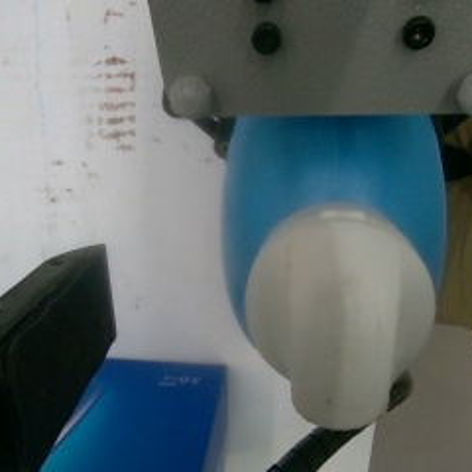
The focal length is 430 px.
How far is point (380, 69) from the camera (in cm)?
6.8
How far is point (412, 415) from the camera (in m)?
1.128
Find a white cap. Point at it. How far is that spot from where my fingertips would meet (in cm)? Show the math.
Where the fingertips would meet: pixel (290, 264), depth ~ 11.4 cm
White cap: pixel (339, 295), depth ~ 6.9 cm
Ahead = object depth - fingertip depth = 6.9 - 11.4 = -4.5 cm
Right of the fingertips ~ 0.4 cm
Down from the fingertips ~ 0.2 cm
Total distance = sqrt(ahead**2 + right**2 + down**2) = sqrt((-4.5)**2 + 0.4**2 + 0.2**2) = 4.5 cm
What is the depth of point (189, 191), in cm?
35.2
